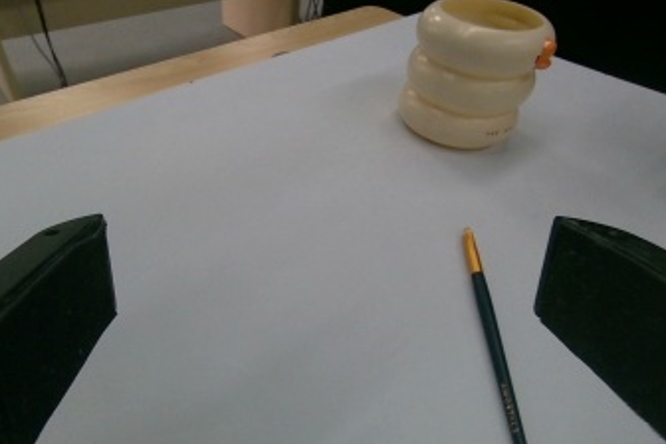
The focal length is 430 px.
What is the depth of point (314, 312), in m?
0.246
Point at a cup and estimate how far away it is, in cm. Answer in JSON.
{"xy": [476, 70], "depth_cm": 31.9}
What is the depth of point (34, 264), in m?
0.069
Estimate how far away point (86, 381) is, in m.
0.210
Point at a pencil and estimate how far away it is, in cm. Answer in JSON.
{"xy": [490, 335], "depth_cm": 23.7}
